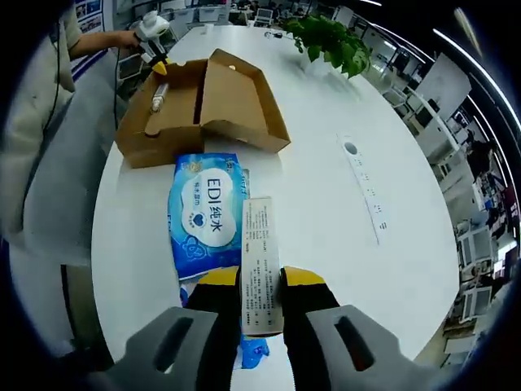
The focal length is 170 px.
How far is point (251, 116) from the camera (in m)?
0.327
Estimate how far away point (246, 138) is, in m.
0.266
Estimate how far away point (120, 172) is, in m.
0.260
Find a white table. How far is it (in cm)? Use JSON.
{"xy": [326, 187], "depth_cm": 32.4}
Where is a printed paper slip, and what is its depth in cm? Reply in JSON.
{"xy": [260, 265], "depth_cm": 11.0}
